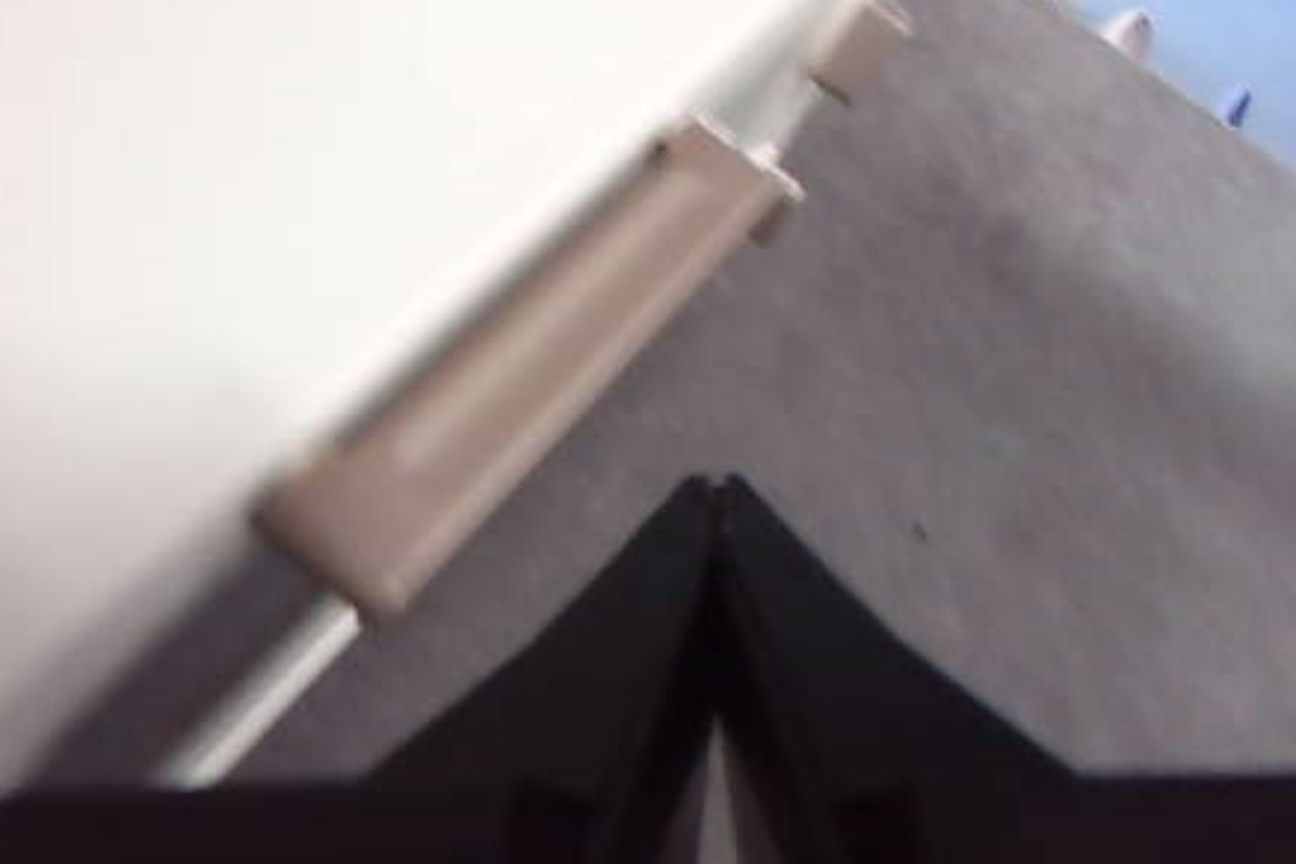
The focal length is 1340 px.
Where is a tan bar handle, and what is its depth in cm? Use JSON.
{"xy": [537, 377], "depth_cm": 25.3}
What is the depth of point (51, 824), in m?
0.056
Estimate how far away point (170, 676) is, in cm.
23.7
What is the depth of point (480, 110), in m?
0.268
